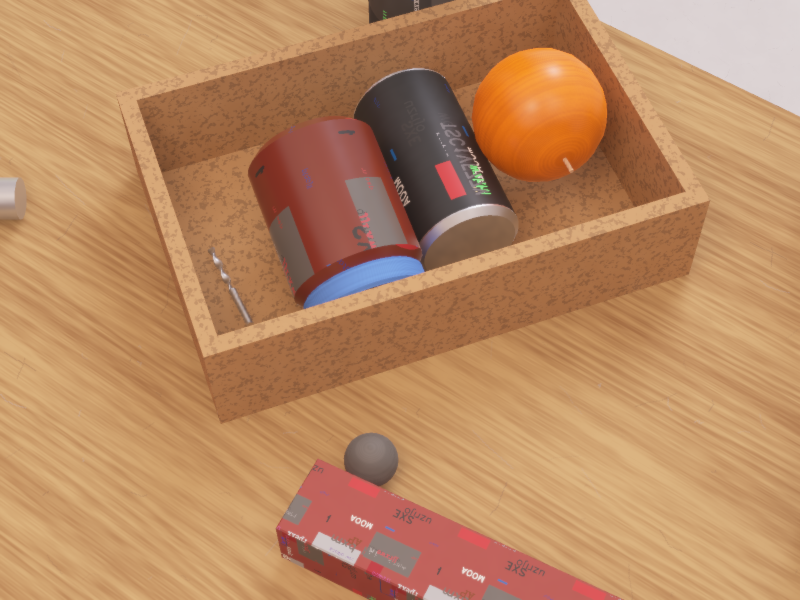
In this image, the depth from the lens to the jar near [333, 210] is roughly 76.6 cm.
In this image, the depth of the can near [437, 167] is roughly 81.1 cm.
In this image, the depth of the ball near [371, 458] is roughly 75.1 cm.
